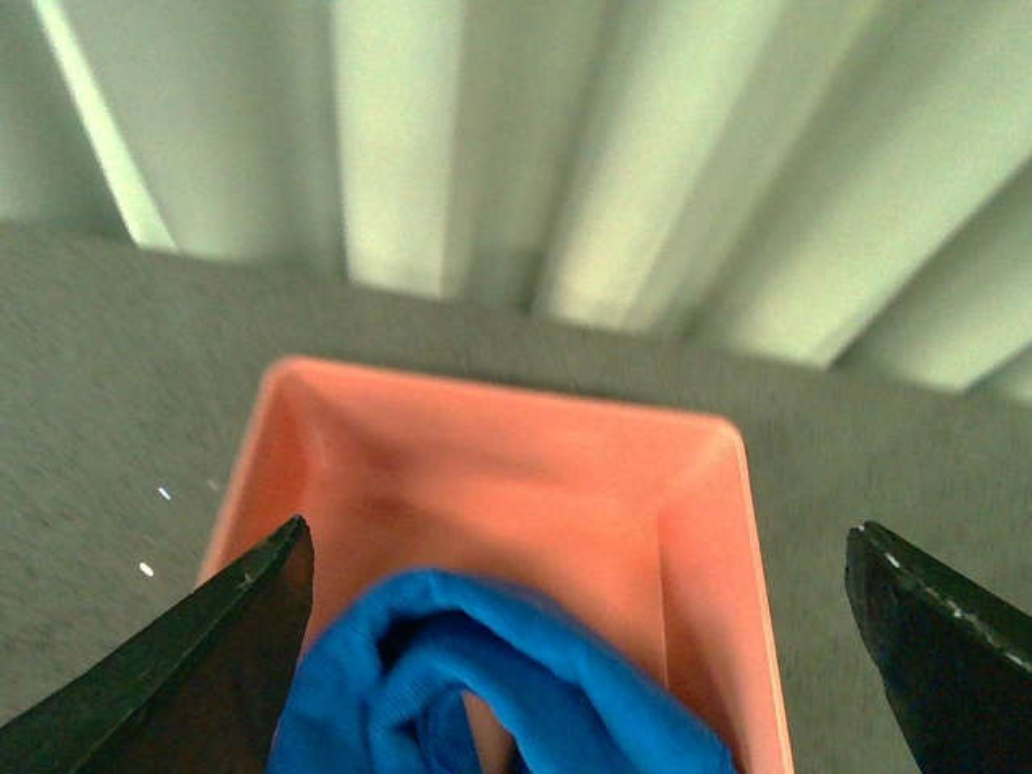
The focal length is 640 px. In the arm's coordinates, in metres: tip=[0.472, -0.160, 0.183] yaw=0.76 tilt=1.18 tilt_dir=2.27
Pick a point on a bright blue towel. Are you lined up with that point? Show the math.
Bright blue towel: pixel (484, 676)
Where the gripper would land if it went straight down: (449, 756)
Offset right in the picture: about 0.009 m
Offset up in the picture: about 0.024 m
Picture right, in the arm's axes = (cos(yaw), sin(yaw)) = (cos(0.76), sin(0.76)) = (0.725, 0.689)
Picture up, in the arm's axes = (-sin(yaw), cos(yaw)) = (-0.689, 0.725)
Move = offset right * picture right + offset up * picture up = 0.009 * (0.725, 0.689) + 0.024 * (-0.689, 0.725) = (-0.010, 0.024) m
New position = tip + move = (0.472, -0.160) + (-0.010, 0.024) = (0.462, -0.136) m
Distance to move = sqrt((-0.010)^2 + 0.024^2) = 0.026 m
Lined up (within 0.02 m)? 0.026 >= 0.02, so no
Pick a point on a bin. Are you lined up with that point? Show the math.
Bin: pixel (532, 468)
Where the gripper would land if it went straight down: (449, 756)
Offset right in the picture: about 0.040 m
Offset up in the picture: about 0.161 m
Picture right, in the arm's axes = (cos(yaw), sin(yaw)) = (cos(0.76), sin(0.76)) = (0.725, 0.689)
Picture up, in the arm's axes = (-sin(yaw), cos(yaw)) = (-0.689, 0.725)
Move = offset right * picture right + offset up * picture up = 0.040 * (0.725, 0.689) + 0.161 * (-0.689, 0.725) = (-0.082, 0.144) m
New position = tip + move = (0.472, -0.160) + (-0.082, 0.144) = (0.390, -0.016) m
Distance to move = sqrt((-0.082)^2 + 0.144^2) = 0.166 m
Lined up (within 0.02 m)? 0.166 >= 0.02, so no
